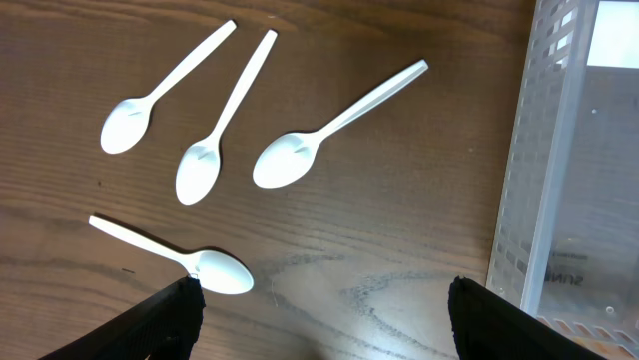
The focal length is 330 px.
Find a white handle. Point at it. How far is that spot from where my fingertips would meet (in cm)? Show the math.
Where the fingertips would meet: at (319, 295), depth ≈ 9.5 cm
White handle: at (218, 36), depth ≈ 27.5 cm
Ahead = object depth − fingertip depth = 27.5 − 9.5 = 18.0 cm
Right of the fingertips ≈ -8.8 cm
Down from the fingertips ≈ -15.6 cm
Straight-line distance = √(ahead² + right² + down²) = √(18.0² + (-8.8)² + (-15.6)²) = 25.4 cm
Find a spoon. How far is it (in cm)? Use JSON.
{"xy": [125, 126], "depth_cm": 29.3}
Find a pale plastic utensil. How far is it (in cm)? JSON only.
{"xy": [198, 170], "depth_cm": 28.6}
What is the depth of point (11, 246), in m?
0.325
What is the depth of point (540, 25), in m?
0.228
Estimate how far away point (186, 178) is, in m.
0.289
